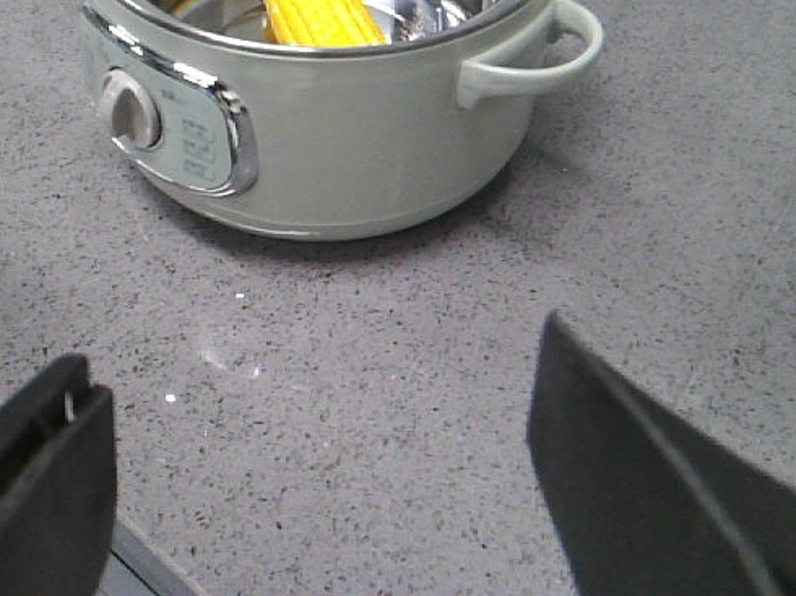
Of the pot seen at (291, 142) and the corn seen at (315, 10), the manipulator's fingertips sit nearer to the pot.
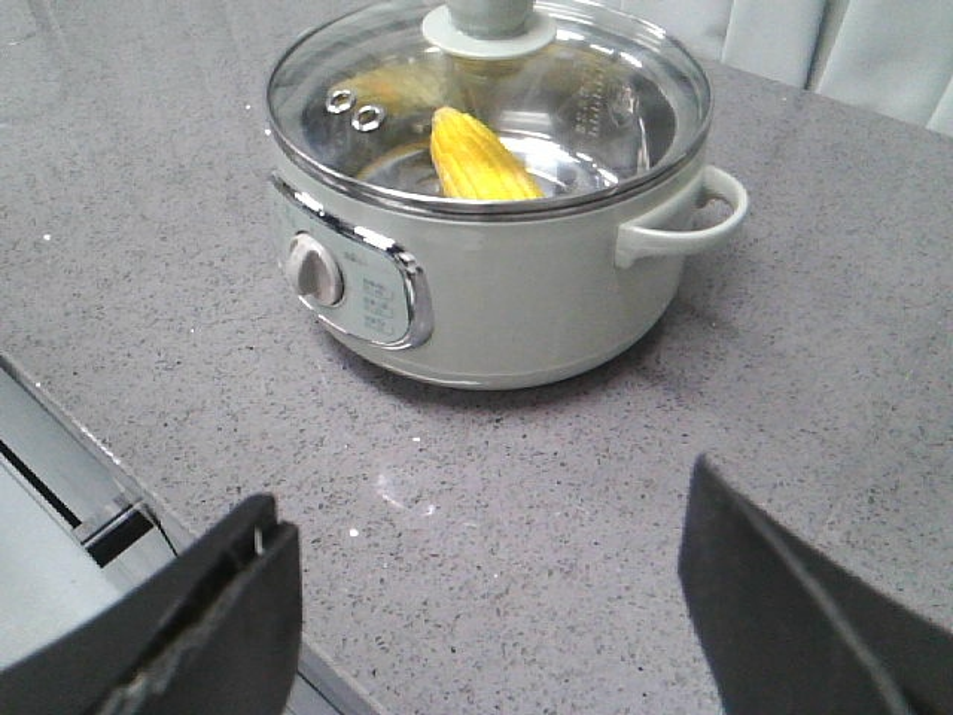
Of the yellow corn seen at (474, 164) and the pot seen at (451, 291), the manipulator's fingertips sit nearer to the pot.
